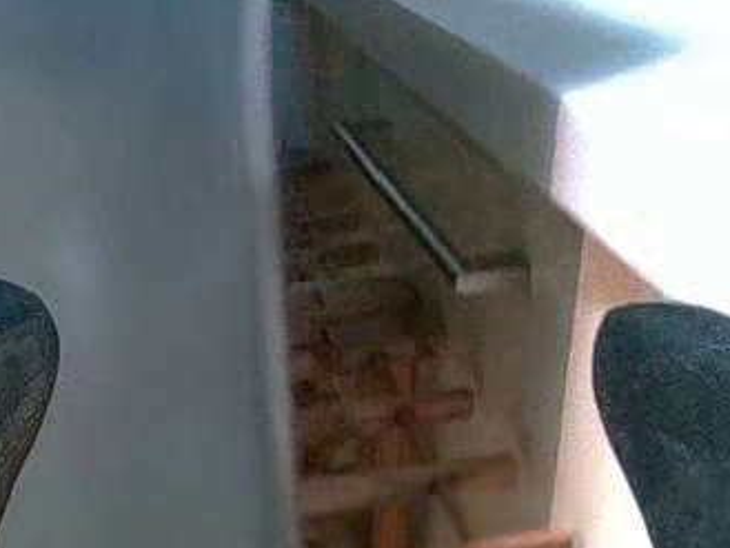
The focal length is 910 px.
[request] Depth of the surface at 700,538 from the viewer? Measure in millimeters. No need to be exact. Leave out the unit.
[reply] 85
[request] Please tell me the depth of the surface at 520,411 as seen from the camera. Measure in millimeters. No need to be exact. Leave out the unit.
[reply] 399
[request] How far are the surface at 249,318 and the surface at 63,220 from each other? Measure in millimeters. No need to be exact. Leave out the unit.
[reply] 54
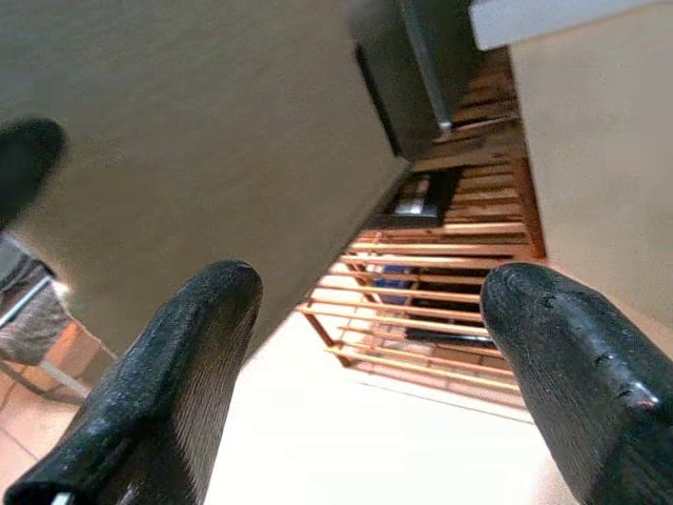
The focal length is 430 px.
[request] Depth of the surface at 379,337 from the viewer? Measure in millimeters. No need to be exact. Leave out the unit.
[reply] 1010
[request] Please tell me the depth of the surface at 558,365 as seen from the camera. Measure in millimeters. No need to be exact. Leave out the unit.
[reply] 73
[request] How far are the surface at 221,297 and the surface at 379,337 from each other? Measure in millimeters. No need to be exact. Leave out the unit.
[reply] 958
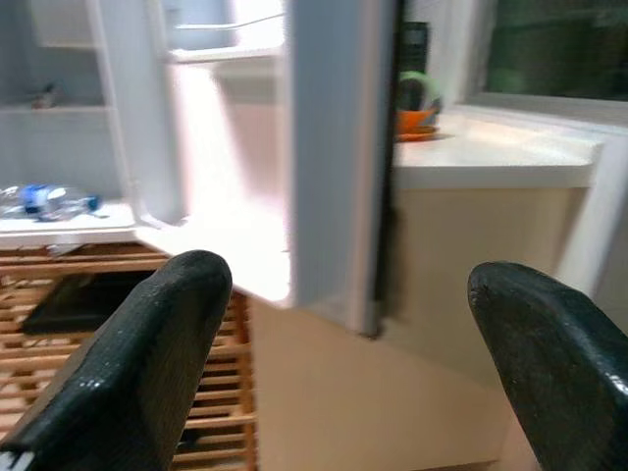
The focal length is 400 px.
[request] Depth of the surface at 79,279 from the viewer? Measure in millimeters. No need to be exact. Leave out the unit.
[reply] 868
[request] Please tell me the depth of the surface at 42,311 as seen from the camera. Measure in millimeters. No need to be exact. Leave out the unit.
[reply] 780
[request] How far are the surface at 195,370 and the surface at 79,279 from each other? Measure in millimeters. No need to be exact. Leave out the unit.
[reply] 931
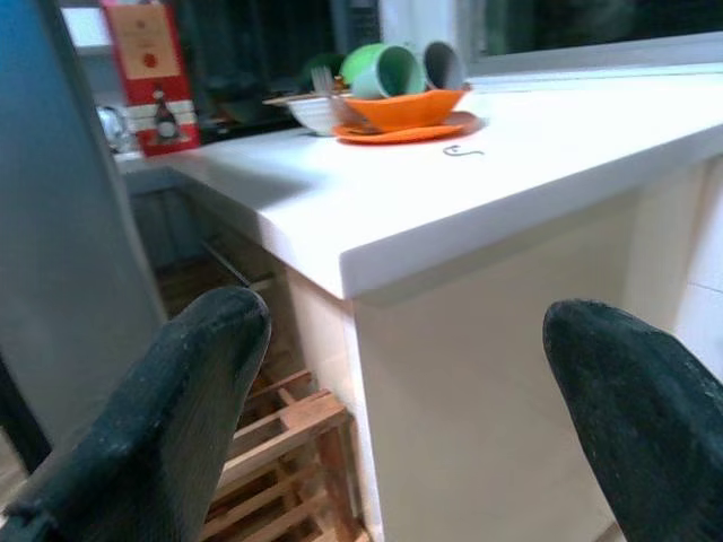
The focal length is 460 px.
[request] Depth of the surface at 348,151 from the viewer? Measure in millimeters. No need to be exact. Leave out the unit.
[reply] 611
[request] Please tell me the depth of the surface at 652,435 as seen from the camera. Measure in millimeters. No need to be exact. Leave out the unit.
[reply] 66
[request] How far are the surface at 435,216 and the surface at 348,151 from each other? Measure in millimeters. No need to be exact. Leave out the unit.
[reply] 311
